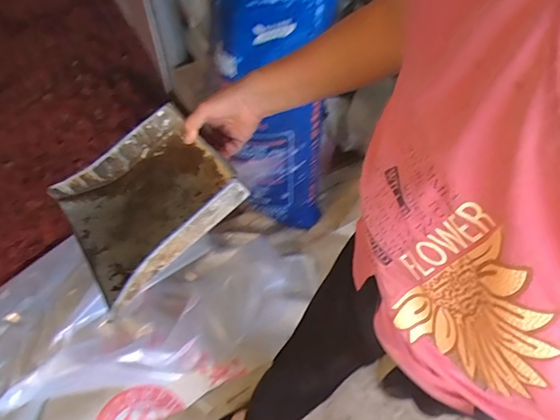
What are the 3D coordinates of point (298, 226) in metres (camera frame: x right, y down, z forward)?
(0.061, 0.054, 1.420)

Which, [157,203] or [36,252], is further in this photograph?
[36,252]

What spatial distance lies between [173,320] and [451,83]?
41.14 inches

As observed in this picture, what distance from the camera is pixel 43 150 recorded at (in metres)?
1.38

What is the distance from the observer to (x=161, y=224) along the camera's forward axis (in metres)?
0.57

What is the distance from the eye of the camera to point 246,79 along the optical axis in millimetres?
519

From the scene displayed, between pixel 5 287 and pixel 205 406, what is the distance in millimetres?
732

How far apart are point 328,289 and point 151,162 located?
0.35 m

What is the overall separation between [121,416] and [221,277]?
444 millimetres

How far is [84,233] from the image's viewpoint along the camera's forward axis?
59.3 centimetres

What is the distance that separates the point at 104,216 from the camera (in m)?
0.61

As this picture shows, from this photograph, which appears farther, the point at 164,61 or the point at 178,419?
the point at 164,61

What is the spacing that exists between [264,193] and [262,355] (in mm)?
471

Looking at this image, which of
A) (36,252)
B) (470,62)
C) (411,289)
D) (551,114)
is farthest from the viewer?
(36,252)

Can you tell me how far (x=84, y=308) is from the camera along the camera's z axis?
1132 millimetres

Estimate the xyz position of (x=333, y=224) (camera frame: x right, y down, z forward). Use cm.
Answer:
(17.8, 5.0, 142.5)

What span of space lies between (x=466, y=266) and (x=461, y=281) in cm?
1.8

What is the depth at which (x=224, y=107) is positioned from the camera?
53.4 centimetres

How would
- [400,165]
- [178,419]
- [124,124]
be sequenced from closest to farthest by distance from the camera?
1. [400,165]
2. [178,419]
3. [124,124]

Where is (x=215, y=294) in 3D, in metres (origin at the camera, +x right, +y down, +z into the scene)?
(-0.189, 0.243, 1.197)

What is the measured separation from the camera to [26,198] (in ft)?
4.28

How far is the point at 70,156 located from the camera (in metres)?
1.43

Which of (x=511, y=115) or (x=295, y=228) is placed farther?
(x=295, y=228)
